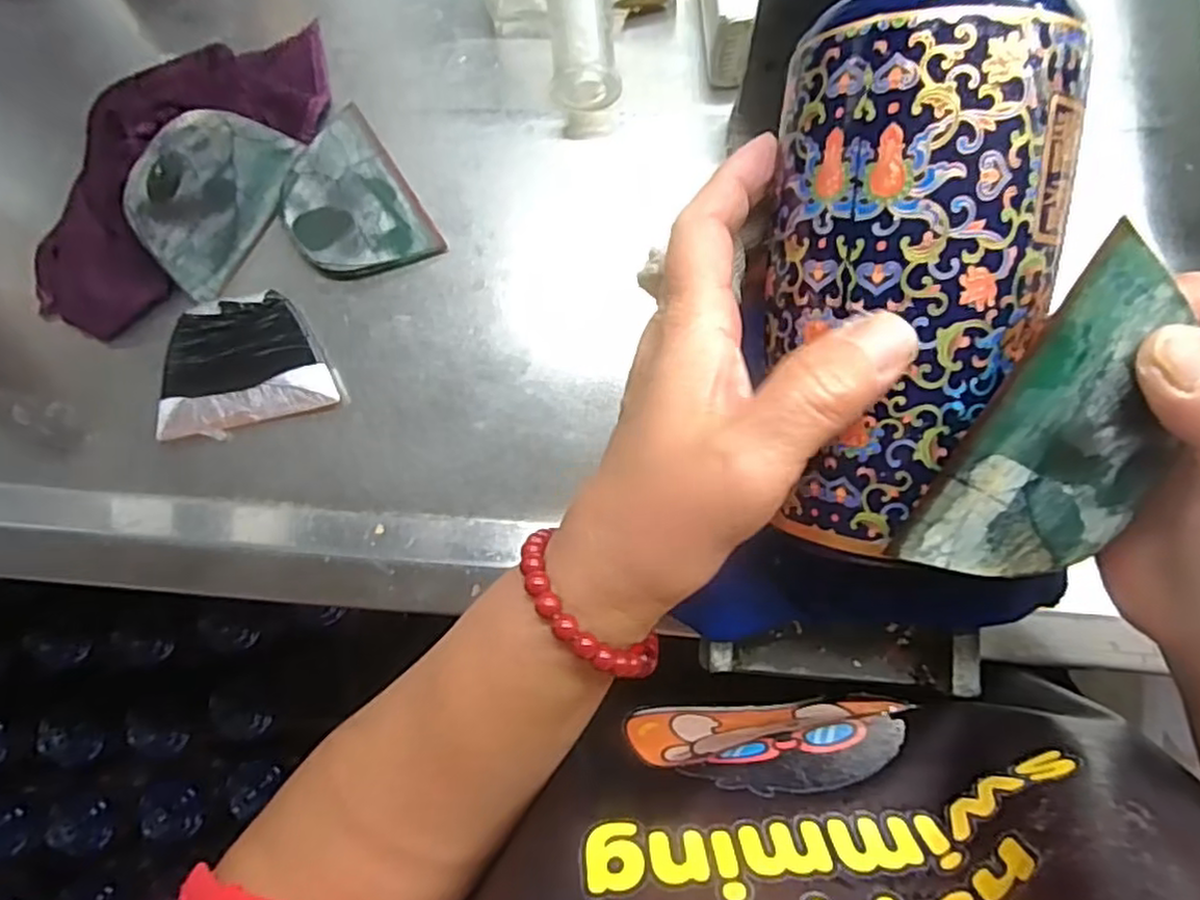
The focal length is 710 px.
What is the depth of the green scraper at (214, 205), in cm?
32.9
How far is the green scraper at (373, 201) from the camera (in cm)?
33.4
